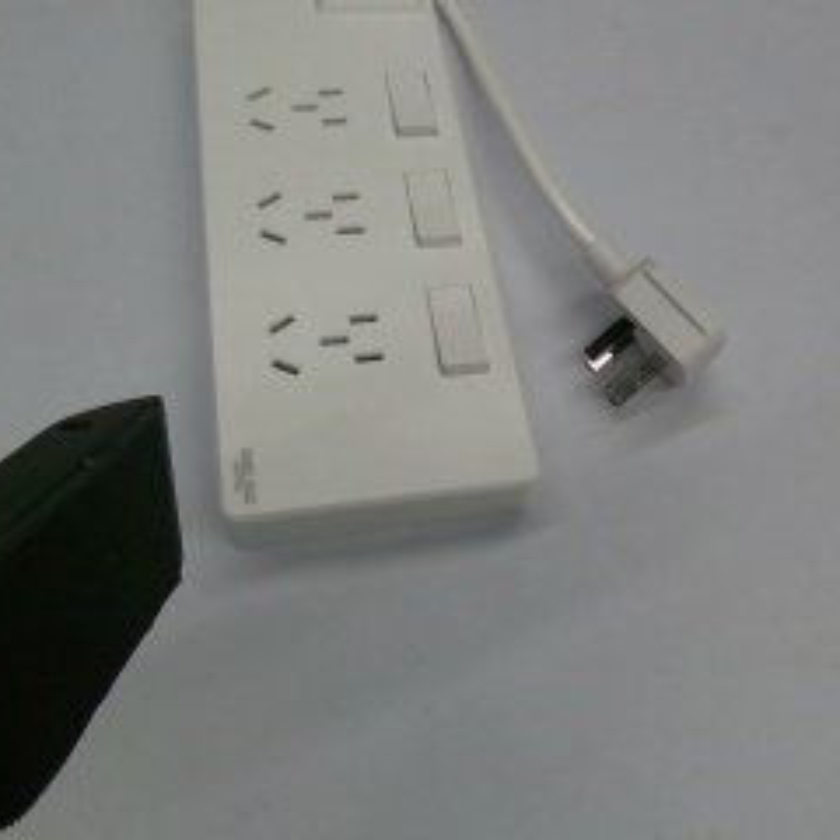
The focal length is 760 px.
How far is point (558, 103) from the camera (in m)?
0.296
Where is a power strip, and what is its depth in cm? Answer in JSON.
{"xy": [372, 421], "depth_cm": 20.7}
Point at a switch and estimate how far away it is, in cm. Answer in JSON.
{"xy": [449, 299], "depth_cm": 22.4}
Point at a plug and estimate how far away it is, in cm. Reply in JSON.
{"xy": [666, 327], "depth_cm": 22.4}
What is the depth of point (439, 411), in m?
0.211
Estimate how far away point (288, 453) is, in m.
0.201
